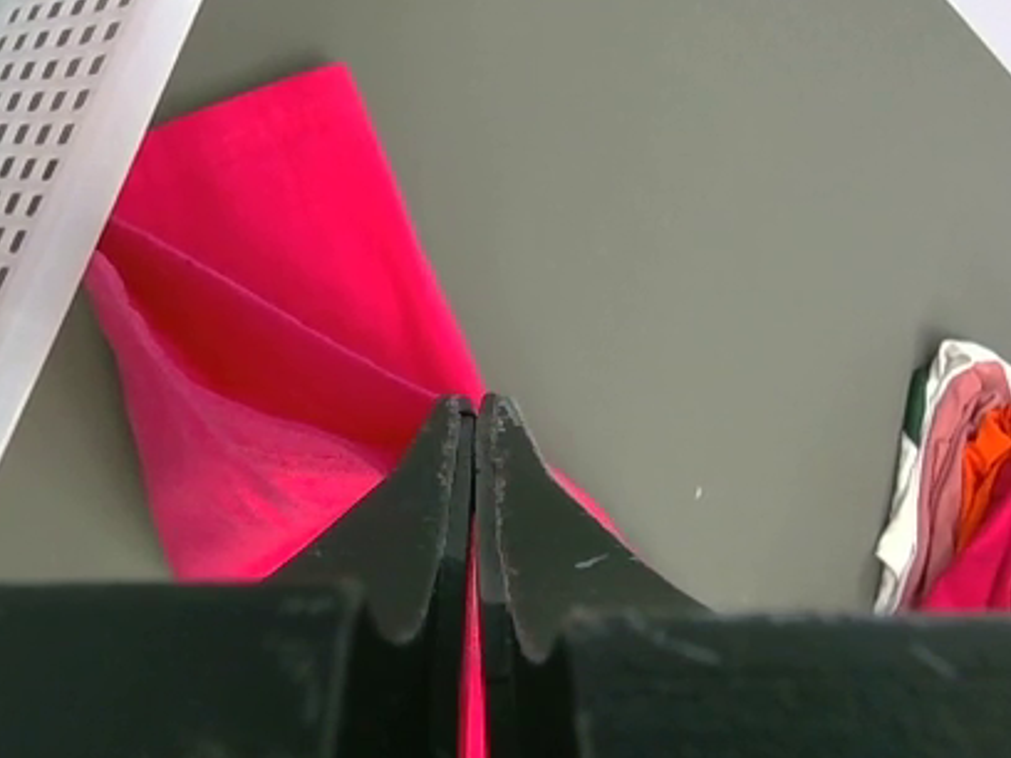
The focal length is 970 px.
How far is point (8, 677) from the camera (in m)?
0.033
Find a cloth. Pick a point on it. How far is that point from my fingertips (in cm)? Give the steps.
Where the fingertips would meet: pixel (474, 416), depth ≈ 14.9 cm
Cloth: pixel (992, 444), depth ≈ 65.6 cm
Forward = object depth − fingertip depth = 65.6 − 14.9 = 50.7 cm
Right of the fingertips ≈ 35.7 cm
Down from the fingertips ≈ 8.6 cm
Total distance = √(forward² + right² + down²) = √(50.7² + 35.7² + 8.6²) = 62.6 cm
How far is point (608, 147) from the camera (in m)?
0.500
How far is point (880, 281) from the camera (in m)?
0.661
